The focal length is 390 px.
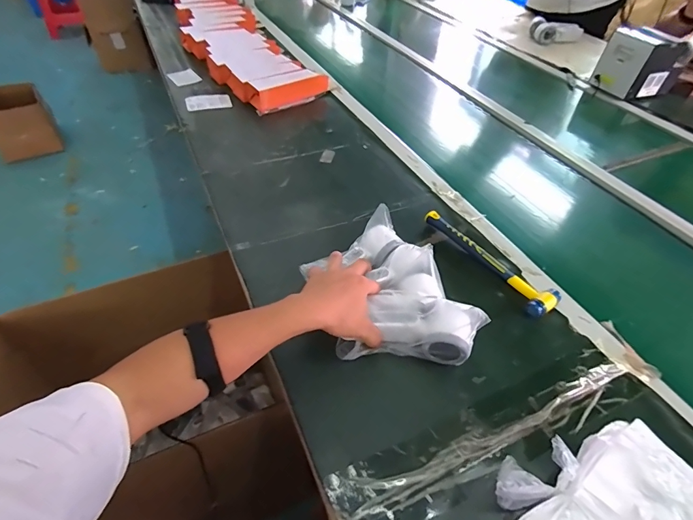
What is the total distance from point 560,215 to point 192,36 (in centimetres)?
170.4

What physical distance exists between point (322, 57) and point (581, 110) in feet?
3.220

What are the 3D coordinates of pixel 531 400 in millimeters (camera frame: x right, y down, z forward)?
(226, 171, 483)

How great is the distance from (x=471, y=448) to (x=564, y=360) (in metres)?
0.185

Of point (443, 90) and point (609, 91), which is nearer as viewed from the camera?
point (609, 91)

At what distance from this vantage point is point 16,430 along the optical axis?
0.257m

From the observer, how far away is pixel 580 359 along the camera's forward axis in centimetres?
52.4

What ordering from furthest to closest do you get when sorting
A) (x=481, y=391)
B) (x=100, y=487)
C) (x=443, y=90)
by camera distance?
1. (x=443, y=90)
2. (x=481, y=391)
3. (x=100, y=487)

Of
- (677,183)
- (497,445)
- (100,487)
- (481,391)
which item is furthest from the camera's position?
(677,183)

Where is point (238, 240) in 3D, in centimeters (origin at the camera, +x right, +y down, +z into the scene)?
(-18.7, -3.4, 66.6)

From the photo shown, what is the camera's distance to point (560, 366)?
0.514 metres

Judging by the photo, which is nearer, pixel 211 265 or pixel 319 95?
pixel 211 265

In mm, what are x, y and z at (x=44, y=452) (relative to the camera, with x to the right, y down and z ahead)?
(-205, 130, 258)

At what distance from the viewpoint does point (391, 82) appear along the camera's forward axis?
2116 millimetres

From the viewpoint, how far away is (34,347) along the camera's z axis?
2.319ft

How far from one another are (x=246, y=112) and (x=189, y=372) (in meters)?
0.784

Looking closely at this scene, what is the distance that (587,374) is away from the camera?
0.505 m

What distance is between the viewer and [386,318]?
1.656 feet

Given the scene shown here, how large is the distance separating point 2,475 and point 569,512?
1.423 ft

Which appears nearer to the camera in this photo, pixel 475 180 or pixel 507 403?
pixel 507 403

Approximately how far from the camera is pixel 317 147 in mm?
870

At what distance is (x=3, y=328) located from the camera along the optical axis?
0.676 metres

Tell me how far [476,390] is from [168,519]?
628 millimetres
